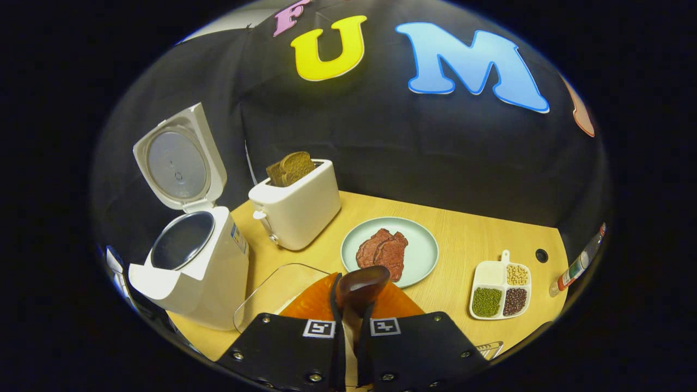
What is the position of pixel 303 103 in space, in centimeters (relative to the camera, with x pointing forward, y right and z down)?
(46.5, -14.5, -34.9)

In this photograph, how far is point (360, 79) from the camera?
0.343 m

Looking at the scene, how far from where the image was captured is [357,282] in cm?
8.5

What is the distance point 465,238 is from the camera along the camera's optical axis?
1.080 feet

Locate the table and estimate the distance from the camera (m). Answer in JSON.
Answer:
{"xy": [479, 239], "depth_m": 0.315}

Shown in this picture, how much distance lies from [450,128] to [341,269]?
41.3cm

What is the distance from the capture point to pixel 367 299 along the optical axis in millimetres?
85

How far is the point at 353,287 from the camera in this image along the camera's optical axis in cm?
8.4

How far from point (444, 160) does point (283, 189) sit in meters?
0.357

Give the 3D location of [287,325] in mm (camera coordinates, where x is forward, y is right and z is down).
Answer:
(58, -29, 67)

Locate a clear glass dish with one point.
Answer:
(272,288)

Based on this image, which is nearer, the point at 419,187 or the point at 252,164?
the point at 419,187

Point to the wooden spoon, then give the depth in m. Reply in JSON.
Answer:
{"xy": [362, 286], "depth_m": 0.083}

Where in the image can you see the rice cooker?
[190,272]

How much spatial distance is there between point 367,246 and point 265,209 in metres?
0.217

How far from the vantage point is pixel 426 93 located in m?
0.291

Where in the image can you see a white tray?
(497, 288)

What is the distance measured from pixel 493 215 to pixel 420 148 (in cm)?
28.5

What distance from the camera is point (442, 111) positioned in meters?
0.295

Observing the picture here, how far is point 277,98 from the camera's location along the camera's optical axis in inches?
19.49

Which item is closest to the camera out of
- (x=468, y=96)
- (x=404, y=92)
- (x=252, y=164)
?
(x=468, y=96)
